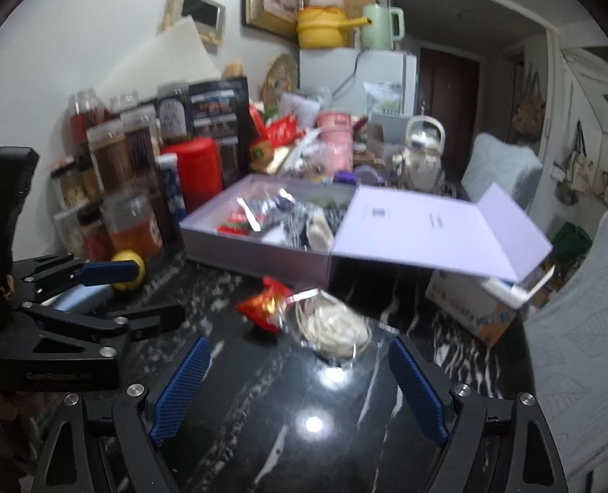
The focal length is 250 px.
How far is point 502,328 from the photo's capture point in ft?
0.674

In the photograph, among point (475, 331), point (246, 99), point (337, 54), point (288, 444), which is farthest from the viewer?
point (337, 54)

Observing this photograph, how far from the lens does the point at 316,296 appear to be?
0.902 ft

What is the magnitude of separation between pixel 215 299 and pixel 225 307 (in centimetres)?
2.0

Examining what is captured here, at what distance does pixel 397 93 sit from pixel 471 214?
21.65 inches

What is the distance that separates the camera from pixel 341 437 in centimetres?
16.3

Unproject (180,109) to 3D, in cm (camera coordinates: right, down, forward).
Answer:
(-20.5, -23.5, 34.7)

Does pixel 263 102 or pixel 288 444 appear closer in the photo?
pixel 288 444

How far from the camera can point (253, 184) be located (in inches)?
20.09

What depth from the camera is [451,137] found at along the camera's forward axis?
3072mm

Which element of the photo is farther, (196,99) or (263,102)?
(263,102)

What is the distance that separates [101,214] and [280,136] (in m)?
0.439

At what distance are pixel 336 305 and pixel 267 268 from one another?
0.104m

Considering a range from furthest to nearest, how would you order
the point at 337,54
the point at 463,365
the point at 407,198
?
the point at 337,54 > the point at 407,198 > the point at 463,365

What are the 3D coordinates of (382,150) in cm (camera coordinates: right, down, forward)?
(20.1, -25.1, 60.2)

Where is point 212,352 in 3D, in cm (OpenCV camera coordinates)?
(-9.4, 10.7, 23.2)

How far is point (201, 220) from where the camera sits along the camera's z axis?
381 mm

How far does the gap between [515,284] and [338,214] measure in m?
0.266

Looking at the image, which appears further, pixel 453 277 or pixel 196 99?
pixel 196 99

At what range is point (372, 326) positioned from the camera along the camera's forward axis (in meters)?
0.263

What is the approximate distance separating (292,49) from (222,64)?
1.850 feet

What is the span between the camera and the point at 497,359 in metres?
0.209

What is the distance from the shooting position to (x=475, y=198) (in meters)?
0.641
